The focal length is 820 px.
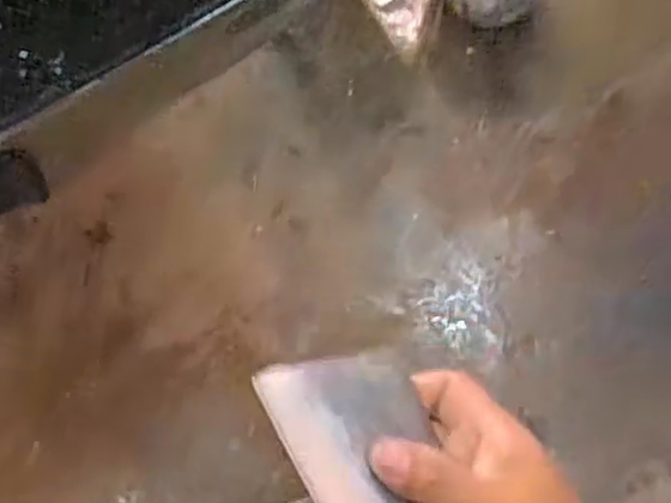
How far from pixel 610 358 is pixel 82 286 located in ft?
3.32

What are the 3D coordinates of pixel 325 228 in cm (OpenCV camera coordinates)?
(-2.1, -4.6, 164.6)

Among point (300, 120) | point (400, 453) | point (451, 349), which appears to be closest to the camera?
point (400, 453)

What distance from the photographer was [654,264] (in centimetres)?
153.6

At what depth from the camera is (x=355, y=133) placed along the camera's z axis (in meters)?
1.71

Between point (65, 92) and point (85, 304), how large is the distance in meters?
0.81

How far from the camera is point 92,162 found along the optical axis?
157.3cm

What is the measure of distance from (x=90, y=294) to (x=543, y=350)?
2.883 ft

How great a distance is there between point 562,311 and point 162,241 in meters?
0.78

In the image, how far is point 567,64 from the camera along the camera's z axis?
1887 millimetres

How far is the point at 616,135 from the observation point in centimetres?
169.9

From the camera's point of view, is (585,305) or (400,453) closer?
(400,453)

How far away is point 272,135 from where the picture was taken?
65.76 inches

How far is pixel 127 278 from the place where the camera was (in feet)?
5.23

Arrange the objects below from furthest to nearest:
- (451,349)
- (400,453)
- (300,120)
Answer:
(300,120) > (451,349) > (400,453)

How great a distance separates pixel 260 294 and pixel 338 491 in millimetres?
1294

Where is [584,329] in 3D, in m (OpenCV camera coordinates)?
(0.467, 0.148, 1.549)

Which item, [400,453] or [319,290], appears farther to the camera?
[319,290]

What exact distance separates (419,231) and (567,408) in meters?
0.44

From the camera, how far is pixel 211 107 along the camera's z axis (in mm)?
1635

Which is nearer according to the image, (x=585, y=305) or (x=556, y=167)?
(x=585, y=305)

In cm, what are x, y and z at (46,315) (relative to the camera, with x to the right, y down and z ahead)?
(-55.6, 12.3, 155.9)

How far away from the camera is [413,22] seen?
72.14 inches
